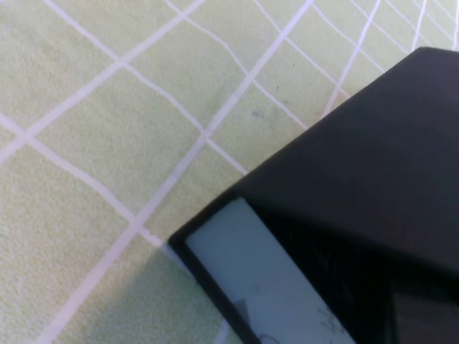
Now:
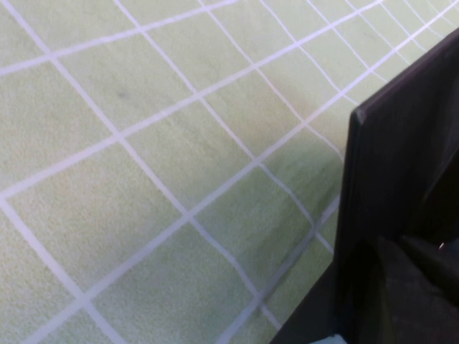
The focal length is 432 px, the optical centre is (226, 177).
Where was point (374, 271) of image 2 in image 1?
on the gripper
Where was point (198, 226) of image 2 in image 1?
[42, 147]
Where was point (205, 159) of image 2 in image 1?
[46, 63]
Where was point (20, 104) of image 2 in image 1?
out of view
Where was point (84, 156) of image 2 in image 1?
out of view
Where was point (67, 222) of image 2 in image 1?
out of view
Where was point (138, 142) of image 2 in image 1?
out of view
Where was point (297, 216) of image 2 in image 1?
[180, 122]
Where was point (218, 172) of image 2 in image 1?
[67, 78]
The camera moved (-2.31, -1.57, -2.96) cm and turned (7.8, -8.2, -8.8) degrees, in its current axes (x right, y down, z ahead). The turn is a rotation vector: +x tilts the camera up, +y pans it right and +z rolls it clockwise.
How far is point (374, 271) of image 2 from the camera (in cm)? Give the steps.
Match in image 1: it moves with the camera, so can't triangulate
Estimated depth ~ 9.9 cm
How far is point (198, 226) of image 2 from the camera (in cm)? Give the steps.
Match in image 1: (42, 147)
Lens distortion: small
With the camera's turn undone = (42, 147) rotated by (-7.8, 8.2, 8.8) degrees = (114, 184)
Parallax in x = 114 - 198 = -84 px
Pixels from centre = 114 - 226 = -112 px
Depth = (focal length * move right - pixels from centre * move ahead) / parallax = (432 * (-2.31) - (-112) * (-2.96)) / (-84) = (-997.92 - 331.52) / (-84) = -1329.44 / (-84) = 15.8 cm
